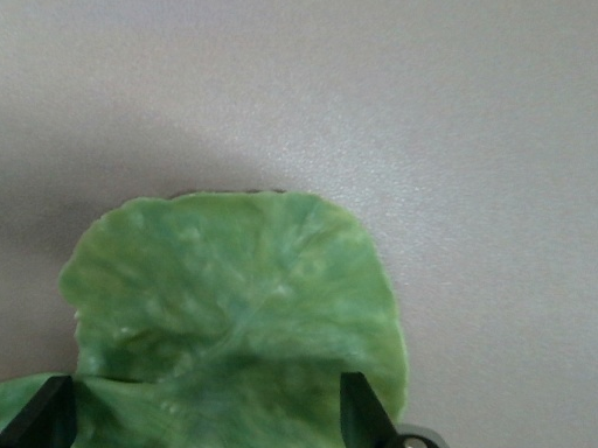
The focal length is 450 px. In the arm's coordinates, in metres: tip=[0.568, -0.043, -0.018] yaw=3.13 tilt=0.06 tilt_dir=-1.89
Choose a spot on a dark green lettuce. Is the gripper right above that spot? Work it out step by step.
Dark green lettuce: at (236, 298)
Going straight down, the gripper lands at: (208, 380)
Error right in the picture ≈ 0.010 m
Error up in the picture ≈ 0.034 m
Picture right, in the arm's axes = (cos(yaw), sin(yaw)) = (cos(3.13), sin(3.13)) = (-1.000, 0.012)
Picture up, in the arm's axes = (-sin(yaw), cos(yaw)) = (-0.012, -1.000)
Move = error right × picture right + error up × picture up = 0.010 × (-1.000, 0.012) + 0.034 × (-0.012, -1.000) = (-0.010, -0.034) m
Goal = tip + move = (0.568, -0.043) + (-0.010, -0.034) = (0.558, -0.077) m
Length of the move = √((-0.010)² + (-0.034)²) = 0.035 m
Lined up (within 0.02 m)? 0.035 ≥ 0.02, so no
